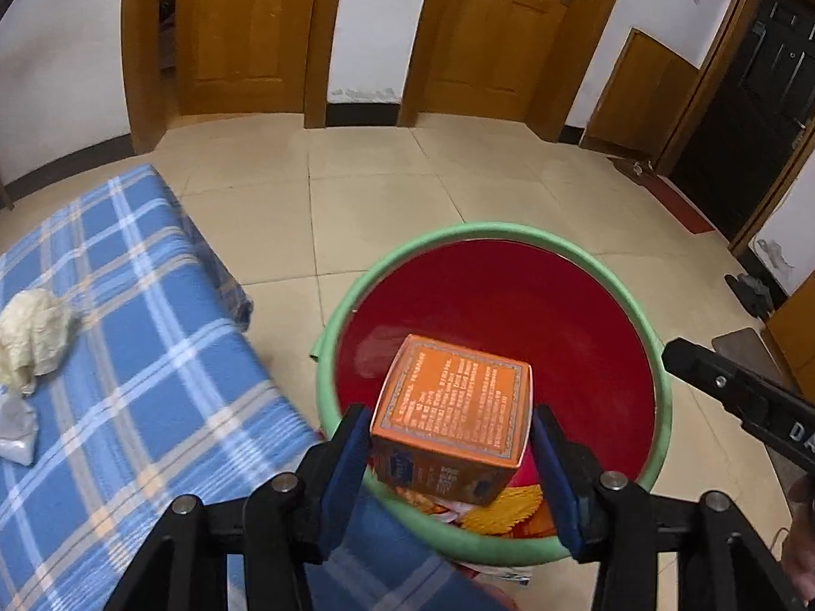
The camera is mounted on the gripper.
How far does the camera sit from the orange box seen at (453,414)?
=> It's about 11.3 centimeters away.
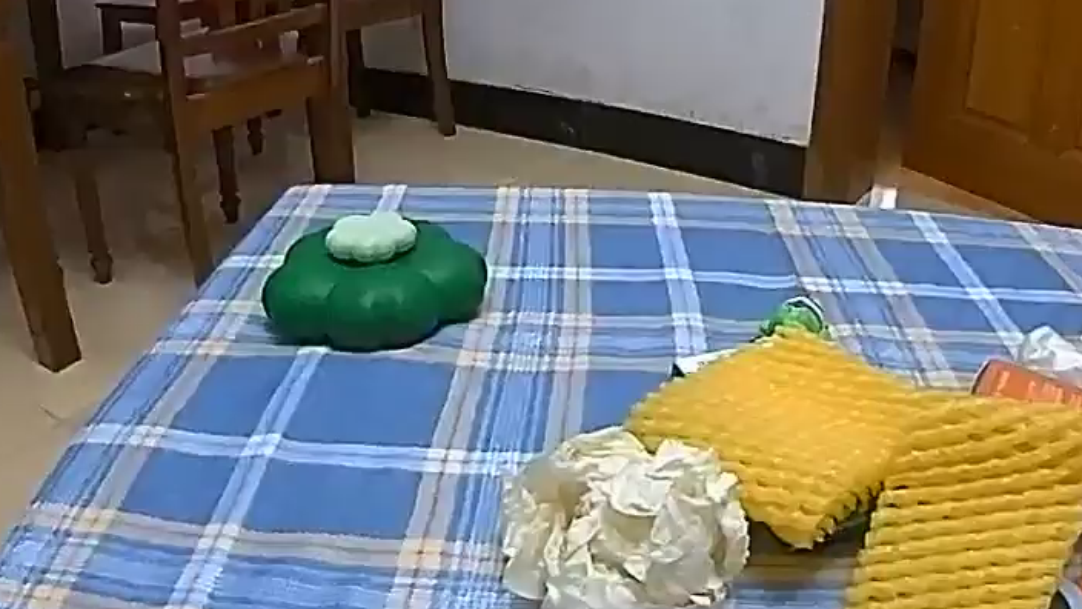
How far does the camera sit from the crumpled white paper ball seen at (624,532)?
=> It's about 23.1 centimeters away.
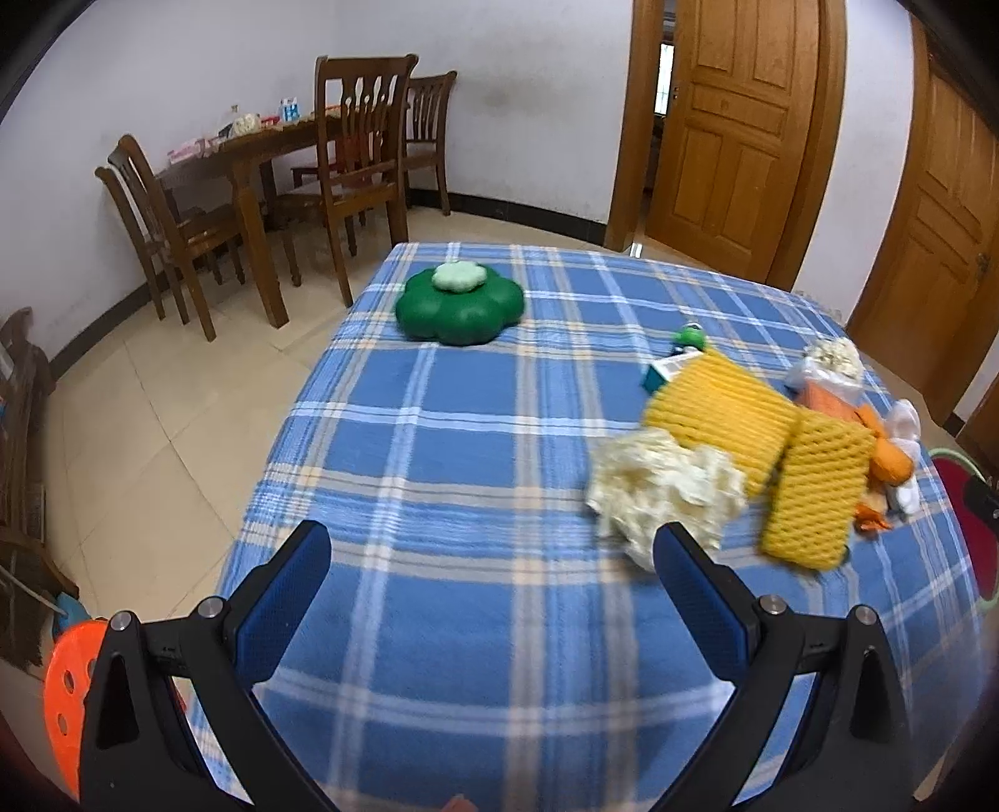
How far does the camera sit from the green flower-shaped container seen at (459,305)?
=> It's about 25.1 centimeters away.
